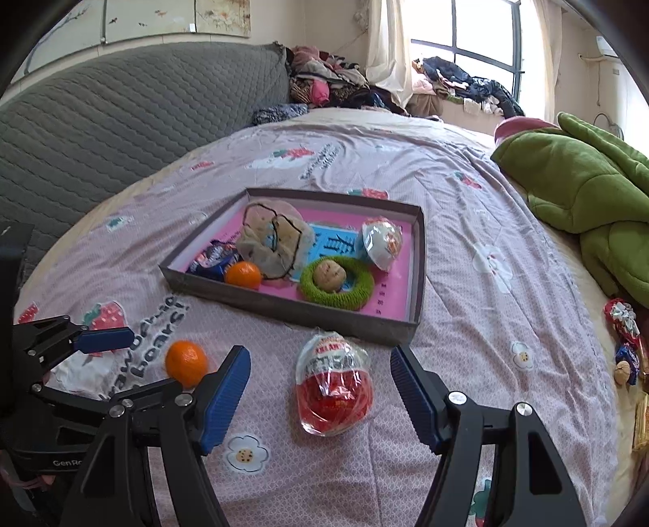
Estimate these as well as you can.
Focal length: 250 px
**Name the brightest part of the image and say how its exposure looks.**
The window; overexposed

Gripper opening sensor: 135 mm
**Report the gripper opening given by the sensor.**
135 mm

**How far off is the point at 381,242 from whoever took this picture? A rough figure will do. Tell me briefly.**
About 25 cm.

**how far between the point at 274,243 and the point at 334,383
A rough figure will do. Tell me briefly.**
Best guess: 18 cm.

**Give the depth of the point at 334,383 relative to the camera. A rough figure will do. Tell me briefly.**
Around 14 cm.

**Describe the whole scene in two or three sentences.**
A dark-rimmed tray with a pink base sits on a bed with a patterned, pale lilac sheet, holding several small items such as a green ring and a small orange fruit. More objects lie on the sheet and black gripper jaws with blue pads reach in from the bottom. Piles of clothes, a green blanket and a bright window are visible behind.

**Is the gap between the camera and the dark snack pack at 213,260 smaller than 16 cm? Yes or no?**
no

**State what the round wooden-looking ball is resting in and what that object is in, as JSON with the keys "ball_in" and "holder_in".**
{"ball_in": "green ring", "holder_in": "tray"}

